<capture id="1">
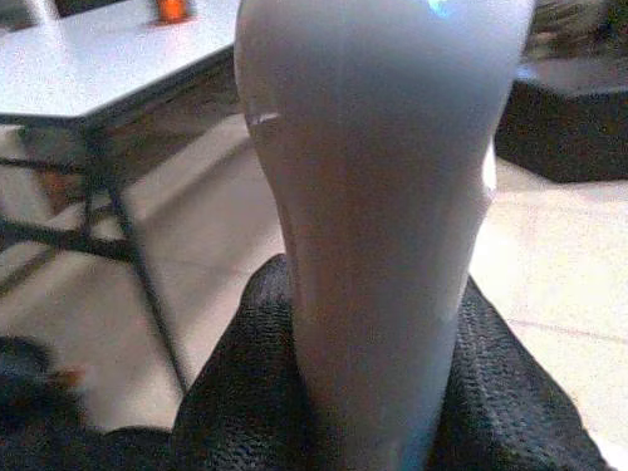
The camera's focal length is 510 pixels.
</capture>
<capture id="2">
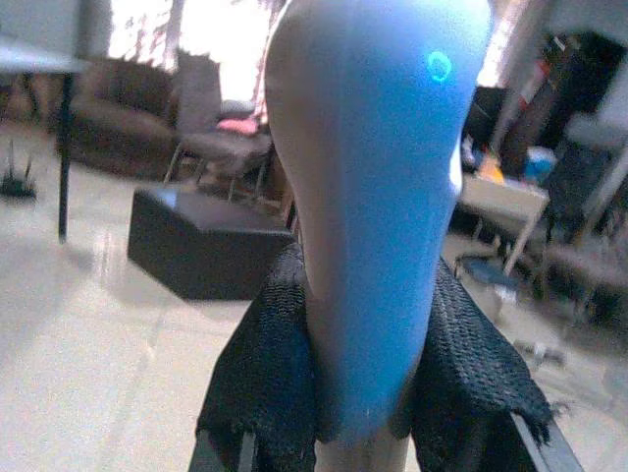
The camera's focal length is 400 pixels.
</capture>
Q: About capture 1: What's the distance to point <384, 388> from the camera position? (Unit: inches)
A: About 2.4 inches
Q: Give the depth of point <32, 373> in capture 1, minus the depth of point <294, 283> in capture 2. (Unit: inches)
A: 32.1 inches
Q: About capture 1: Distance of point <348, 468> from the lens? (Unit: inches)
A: About 2.5 inches
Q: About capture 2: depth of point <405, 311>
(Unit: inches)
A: About 2.3 inches
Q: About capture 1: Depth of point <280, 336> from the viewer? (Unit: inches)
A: About 2.6 inches
